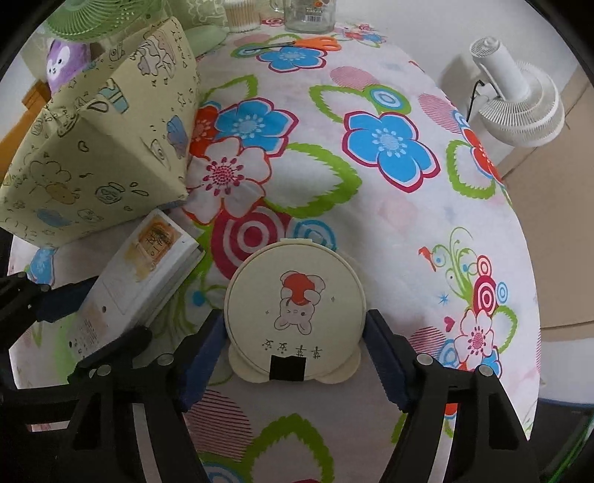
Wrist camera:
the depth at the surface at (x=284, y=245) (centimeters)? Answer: 12.1 cm
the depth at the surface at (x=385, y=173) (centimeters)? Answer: 14.4 cm
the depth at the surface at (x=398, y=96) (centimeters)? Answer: 17.1 cm
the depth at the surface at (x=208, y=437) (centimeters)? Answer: 10.1 cm
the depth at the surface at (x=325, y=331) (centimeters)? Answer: 10.8 cm
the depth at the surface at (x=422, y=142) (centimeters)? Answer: 15.4 cm
